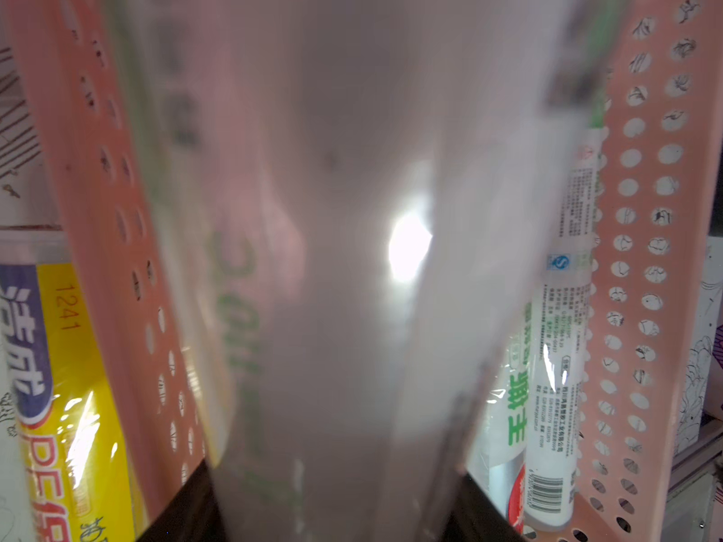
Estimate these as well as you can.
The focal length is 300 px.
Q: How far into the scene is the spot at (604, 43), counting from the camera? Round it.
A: 16 centimeters
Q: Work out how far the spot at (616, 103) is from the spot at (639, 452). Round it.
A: 19 centimeters
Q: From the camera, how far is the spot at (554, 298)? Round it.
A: 18 centimeters
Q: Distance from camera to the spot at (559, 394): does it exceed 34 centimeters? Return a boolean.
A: false
